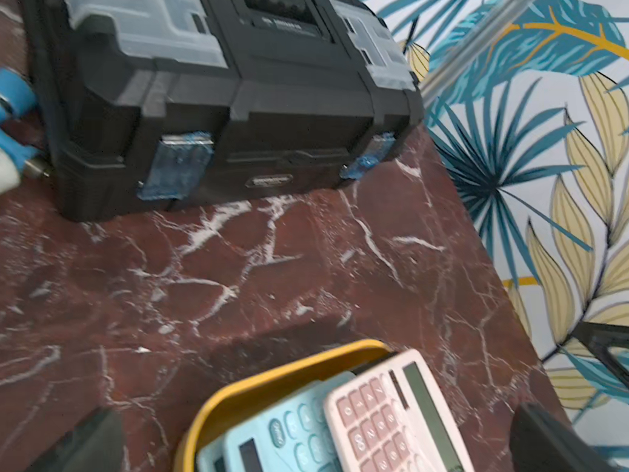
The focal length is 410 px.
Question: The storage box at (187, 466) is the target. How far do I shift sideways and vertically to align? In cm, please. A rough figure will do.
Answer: Left by 9 cm and down by 19 cm

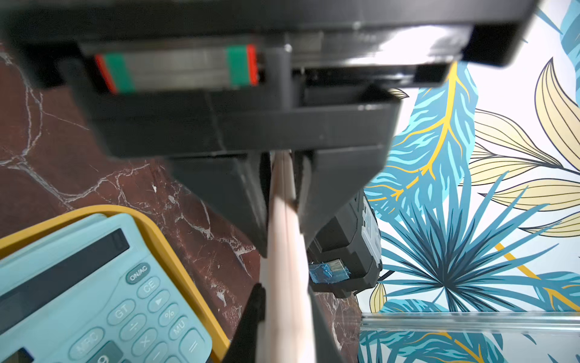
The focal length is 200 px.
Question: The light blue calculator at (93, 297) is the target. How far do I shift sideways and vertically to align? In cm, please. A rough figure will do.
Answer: Left by 14 cm and down by 5 cm

